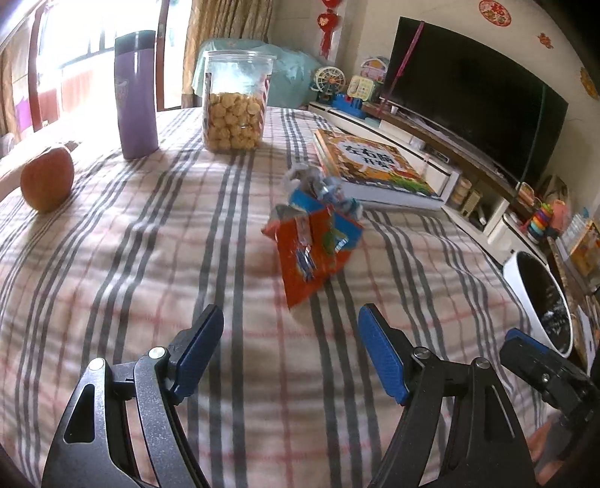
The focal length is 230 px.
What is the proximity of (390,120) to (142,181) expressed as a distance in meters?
1.443

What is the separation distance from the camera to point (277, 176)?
0.883 ft

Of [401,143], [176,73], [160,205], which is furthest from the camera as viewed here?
[176,73]

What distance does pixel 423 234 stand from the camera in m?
0.224

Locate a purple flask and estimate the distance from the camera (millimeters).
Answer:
(135, 93), 209 millimeters

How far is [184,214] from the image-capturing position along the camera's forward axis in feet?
0.659

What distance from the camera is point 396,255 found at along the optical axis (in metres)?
0.195

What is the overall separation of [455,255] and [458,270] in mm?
24

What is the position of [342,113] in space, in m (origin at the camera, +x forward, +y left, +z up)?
(1.403, -0.381, 0.934)

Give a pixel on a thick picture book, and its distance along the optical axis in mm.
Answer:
(372, 169), 278 mm

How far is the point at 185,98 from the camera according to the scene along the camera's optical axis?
172.8 centimetres

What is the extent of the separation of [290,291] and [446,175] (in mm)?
1354

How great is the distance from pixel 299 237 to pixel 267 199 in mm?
97

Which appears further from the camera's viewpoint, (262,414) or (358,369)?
(358,369)

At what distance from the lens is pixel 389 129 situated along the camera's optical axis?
123.3 centimetres

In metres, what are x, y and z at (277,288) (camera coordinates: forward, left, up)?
(0.160, 0.008, -0.028)

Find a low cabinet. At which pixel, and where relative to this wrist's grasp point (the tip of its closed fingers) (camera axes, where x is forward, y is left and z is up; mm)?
(407,139), offset (1047, -734, 699)

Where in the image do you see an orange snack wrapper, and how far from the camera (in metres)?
(315, 256), 0.159 metres

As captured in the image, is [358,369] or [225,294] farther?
[225,294]

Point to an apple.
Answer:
[46,178]

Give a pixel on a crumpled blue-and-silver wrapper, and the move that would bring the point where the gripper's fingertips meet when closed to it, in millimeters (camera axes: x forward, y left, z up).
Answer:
(323, 191), offset (59, -29, 81)

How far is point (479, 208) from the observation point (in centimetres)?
110.1

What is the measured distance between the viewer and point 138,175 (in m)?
0.238
